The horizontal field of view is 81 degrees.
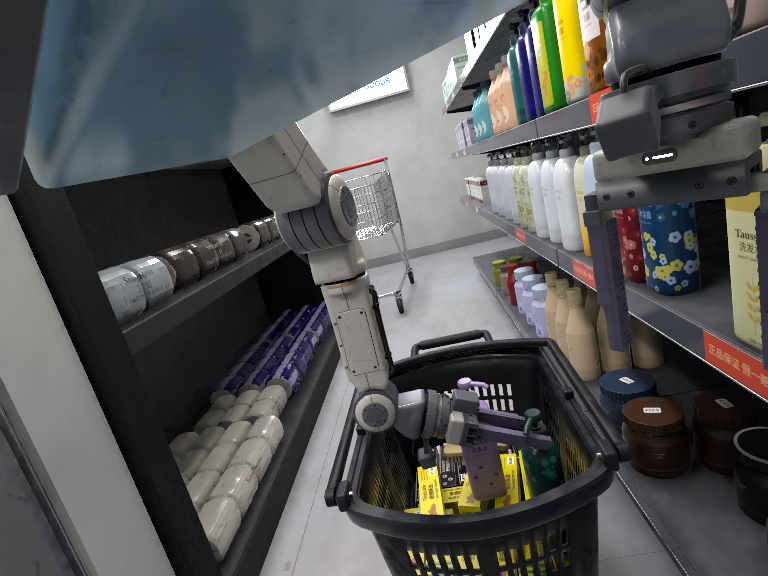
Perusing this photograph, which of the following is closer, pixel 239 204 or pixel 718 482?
pixel 718 482

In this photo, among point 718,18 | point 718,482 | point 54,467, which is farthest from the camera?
point 718,482

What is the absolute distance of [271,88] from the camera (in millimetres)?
229

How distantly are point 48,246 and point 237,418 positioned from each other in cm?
94.5

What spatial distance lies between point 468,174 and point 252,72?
13.659 feet

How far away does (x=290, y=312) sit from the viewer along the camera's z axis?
263.0 cm

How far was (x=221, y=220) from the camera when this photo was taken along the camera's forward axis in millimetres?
2451

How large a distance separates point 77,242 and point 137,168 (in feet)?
1.565

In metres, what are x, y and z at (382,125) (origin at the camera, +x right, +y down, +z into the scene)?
(-0.014, -1.473, 4.094)

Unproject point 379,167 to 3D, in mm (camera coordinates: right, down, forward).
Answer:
(-42, -1118, 4189)

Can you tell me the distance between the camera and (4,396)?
0.250 meters

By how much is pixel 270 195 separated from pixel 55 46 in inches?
13.32

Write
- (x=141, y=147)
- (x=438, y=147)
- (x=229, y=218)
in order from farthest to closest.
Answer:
(x=438, y=147)
(x=229, y=218)
(x=141, y=147)

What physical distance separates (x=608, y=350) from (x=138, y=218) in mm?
1696

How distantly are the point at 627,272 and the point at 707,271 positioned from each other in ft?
0.356

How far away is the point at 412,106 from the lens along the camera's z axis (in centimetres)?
404.0

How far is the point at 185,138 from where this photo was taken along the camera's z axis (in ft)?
0.983

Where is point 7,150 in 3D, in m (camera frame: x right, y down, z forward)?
(-0.181, -0.066, 0.217)

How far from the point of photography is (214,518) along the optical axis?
3.323 feet

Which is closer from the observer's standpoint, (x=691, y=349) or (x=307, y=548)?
(x=691, y=349)

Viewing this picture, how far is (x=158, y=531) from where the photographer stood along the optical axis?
812 mm

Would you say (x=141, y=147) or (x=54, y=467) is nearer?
(x=141, y=147)

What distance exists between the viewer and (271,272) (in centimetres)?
273.3
